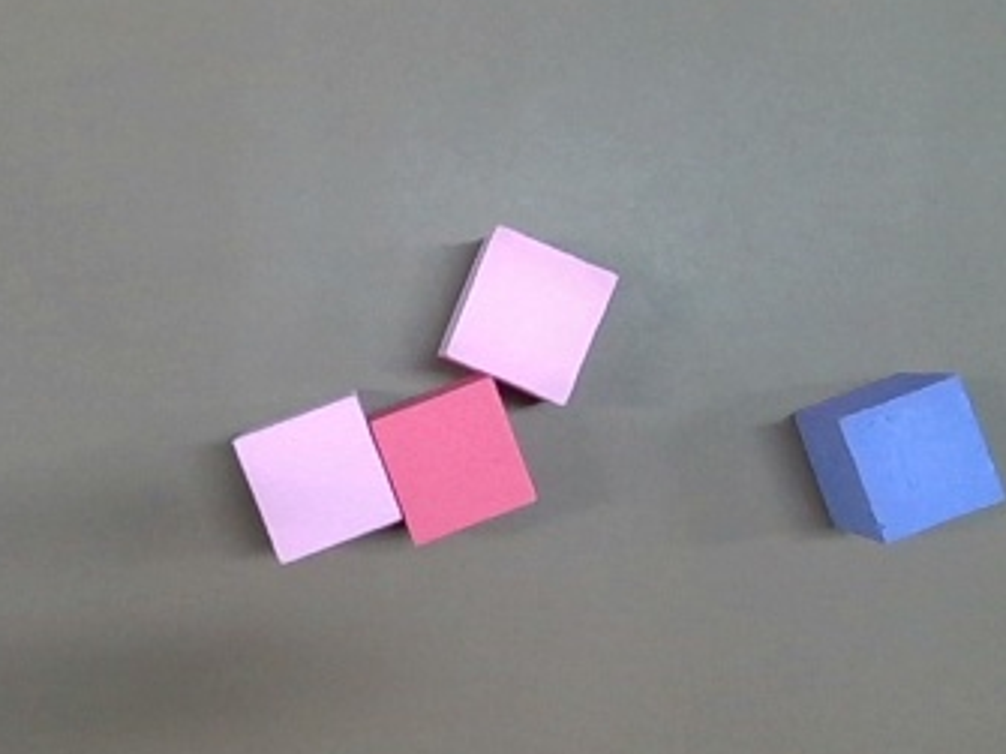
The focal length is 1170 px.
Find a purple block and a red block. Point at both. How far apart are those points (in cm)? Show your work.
Purple block: pixel (899, 452), depth ≈ 51.8 cm
Red block: pixel (451, 458), depth ≈ 51.9 cm
Difference in the image plane ≈ 20.0 cm
Depth difference = 51.9 - 51.8 = 0.1 cm
Total distance = √(difference in the image plane² + depth difference²) = √(20.0² + 0.1²) = 20.0 cm
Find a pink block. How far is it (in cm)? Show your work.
Location: (533, 301)
Edge pixels: (502, 379), (555, 251)
Size in the image = √((555 - 502)² + (379 - 251)²) = 139 px
True size ≈ 6.1 cm
Distance from the camera = focal length · true size / size in the image = 1170 · 6.1 / 139 = 51.3 cm
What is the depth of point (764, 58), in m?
0.564
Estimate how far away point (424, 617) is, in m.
0.586
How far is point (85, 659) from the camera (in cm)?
58.9
